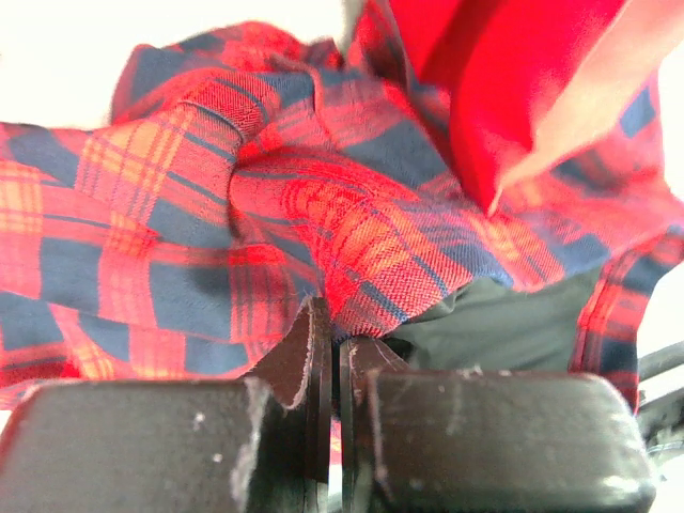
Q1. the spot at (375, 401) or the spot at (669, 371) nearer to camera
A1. the spot at (375, 401)

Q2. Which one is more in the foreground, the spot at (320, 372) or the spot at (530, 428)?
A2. the spot at (530, 428)

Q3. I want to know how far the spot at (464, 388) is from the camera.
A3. 0.034 metres

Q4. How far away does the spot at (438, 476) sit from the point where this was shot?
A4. 0.030 metres

